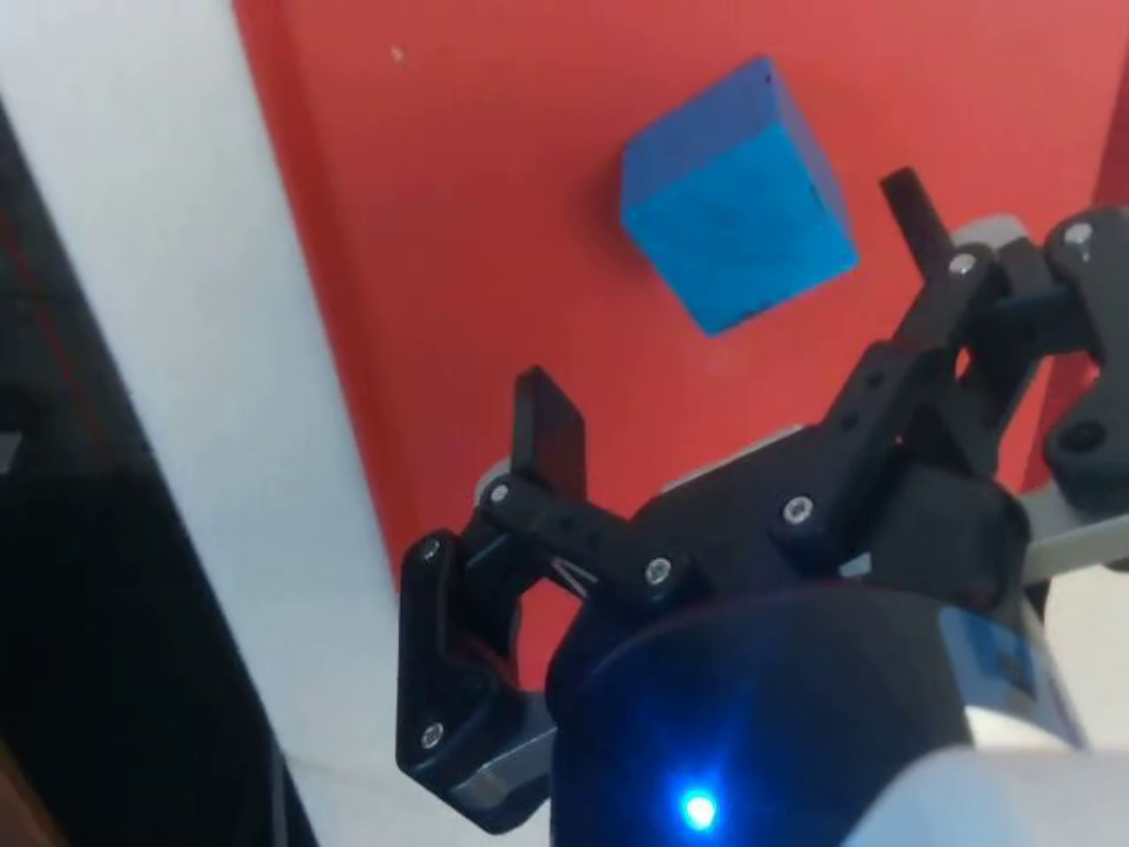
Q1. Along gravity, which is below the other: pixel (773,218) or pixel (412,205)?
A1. pixel (412,205)

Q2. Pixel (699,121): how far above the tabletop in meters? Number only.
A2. 0.022

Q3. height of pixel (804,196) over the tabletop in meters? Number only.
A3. 0.053

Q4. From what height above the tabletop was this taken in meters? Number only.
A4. 0.314

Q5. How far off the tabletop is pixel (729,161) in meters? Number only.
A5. 0.052

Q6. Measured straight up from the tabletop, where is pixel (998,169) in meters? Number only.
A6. 0.000

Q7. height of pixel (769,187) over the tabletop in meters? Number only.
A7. 0.053

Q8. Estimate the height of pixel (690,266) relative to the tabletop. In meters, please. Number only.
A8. 0.051

